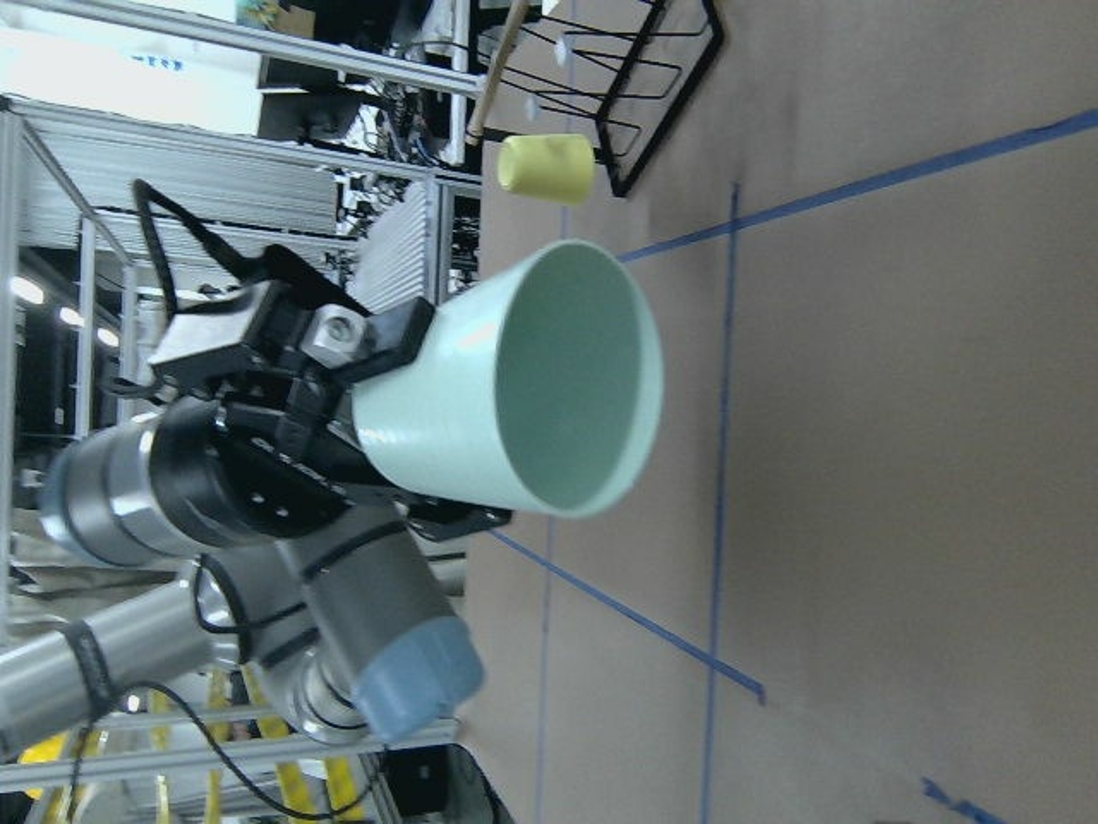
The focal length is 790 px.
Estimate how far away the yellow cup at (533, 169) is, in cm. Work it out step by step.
Actual size ≈ 10.1 cm
Opposite edges: (498, 169), (594, 169)
Apparent size = 594 - 498 = 96 px
Distance from the camera = focal length × actual size / apparent size = 790 × 10.1 / 96 = 83.1 cm
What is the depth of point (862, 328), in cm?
57.0
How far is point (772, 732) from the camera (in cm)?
64.7
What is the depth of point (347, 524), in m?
0.430
